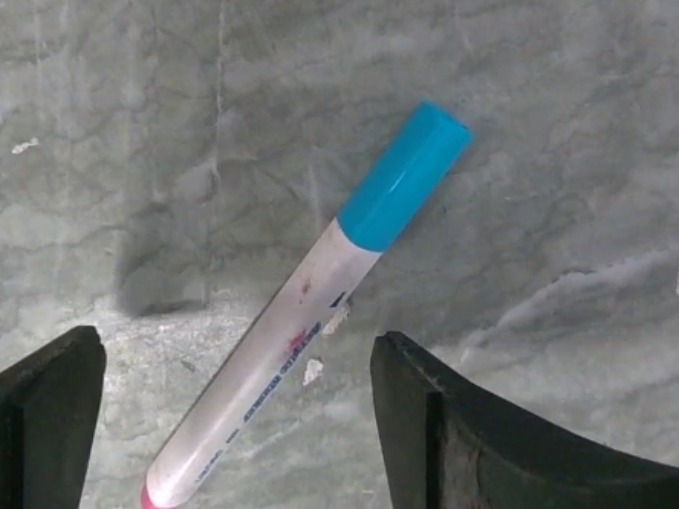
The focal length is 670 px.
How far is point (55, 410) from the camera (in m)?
0.117
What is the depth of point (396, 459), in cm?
12.3
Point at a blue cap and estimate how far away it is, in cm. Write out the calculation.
Location: (428, 145)
Opposite edges: (354, 241), (450, 117)
Span in pixels = √((450 - 354)² + (241 - 117)²) = 157 px
Real span ≈ 3.0 cm
Depth = focal length × real span / span in pixels = 670 × 3.0 / 157 = 12.8 cm
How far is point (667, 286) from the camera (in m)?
0.141
